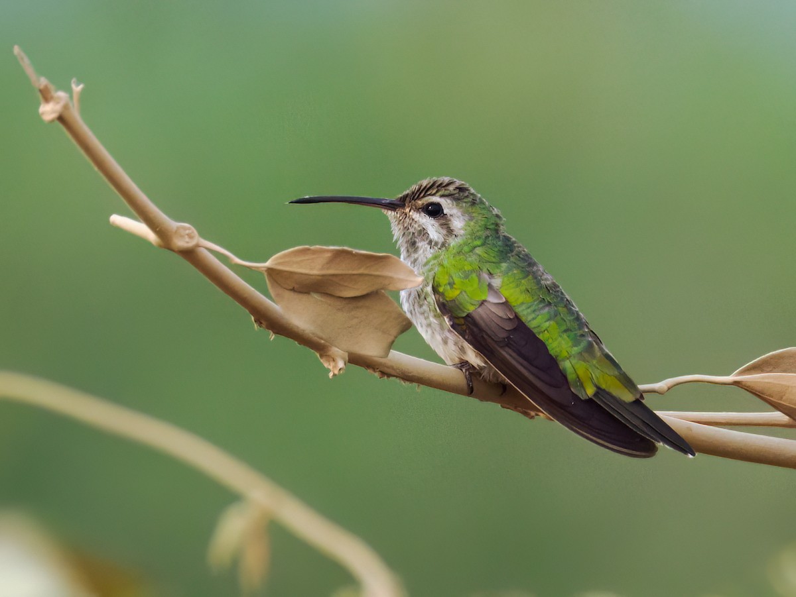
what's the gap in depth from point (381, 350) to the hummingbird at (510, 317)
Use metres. 0.08
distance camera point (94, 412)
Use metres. 0.21
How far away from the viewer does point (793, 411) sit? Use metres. 0.19
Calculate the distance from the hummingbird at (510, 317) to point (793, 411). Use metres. 0.07
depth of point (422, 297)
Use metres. 0.26
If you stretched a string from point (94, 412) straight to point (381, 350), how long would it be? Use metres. 0.07
